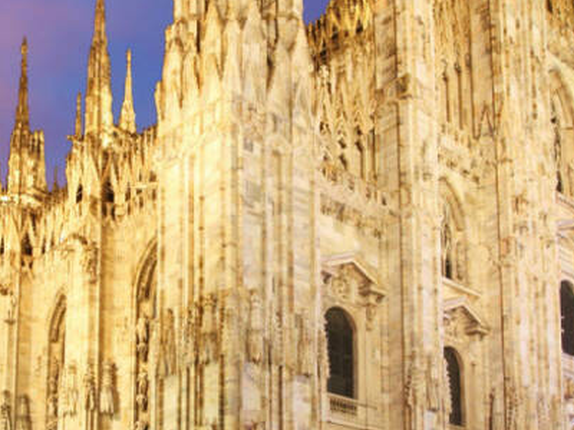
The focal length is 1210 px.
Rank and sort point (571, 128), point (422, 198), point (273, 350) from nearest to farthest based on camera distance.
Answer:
point (273, 350)
point (422, 198)
point (571, 128)

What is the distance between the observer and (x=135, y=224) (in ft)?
126

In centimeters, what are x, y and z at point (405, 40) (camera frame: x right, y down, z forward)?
(367, -545, 3828)

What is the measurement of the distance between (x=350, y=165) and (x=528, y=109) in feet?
27.0

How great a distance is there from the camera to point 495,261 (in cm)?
4027

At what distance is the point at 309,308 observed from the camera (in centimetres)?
3229

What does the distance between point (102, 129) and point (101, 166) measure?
76.1 inches

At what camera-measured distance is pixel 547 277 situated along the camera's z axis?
4126 centimetres

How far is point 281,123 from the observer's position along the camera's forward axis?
109 ft

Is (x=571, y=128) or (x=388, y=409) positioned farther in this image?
(x=571, y=128)

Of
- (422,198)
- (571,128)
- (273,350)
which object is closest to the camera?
(273,350)

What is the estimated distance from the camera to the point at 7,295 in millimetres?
42792

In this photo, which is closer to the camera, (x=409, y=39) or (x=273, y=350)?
(x=273, y=350)

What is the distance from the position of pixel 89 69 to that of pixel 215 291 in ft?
49.9

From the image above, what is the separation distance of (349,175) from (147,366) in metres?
8.47

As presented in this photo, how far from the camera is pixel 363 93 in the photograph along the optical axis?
3925 centimetres

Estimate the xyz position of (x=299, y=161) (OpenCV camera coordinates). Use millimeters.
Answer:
(320, -1472, 33250)

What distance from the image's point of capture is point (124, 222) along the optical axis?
127 feet

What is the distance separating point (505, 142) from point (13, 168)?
1886 cm

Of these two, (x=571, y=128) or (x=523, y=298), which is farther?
(x=571, y=128)

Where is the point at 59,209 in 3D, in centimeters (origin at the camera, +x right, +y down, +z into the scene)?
(-803, -18, 4238)

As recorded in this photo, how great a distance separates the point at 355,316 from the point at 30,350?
1320 cm

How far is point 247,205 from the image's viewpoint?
31.5 meters
